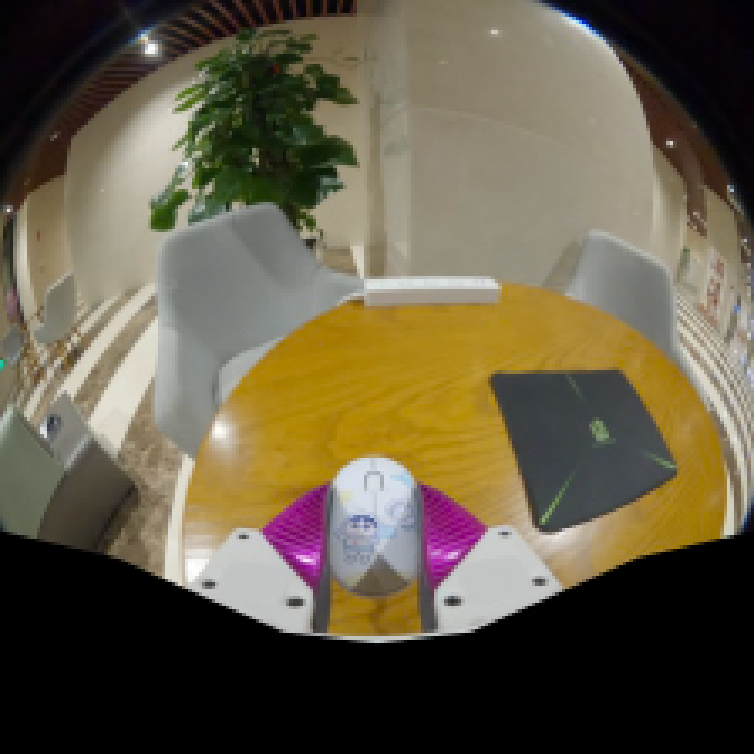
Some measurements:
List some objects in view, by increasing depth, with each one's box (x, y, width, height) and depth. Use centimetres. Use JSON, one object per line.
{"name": "black mouse pad", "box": [491, 370, 186, 162], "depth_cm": 24.8}
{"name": "white power strip", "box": [364, 276, 138, 30], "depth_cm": 46.2}
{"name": "gray chair", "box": [155, 205, 209, 253], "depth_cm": 85.3}

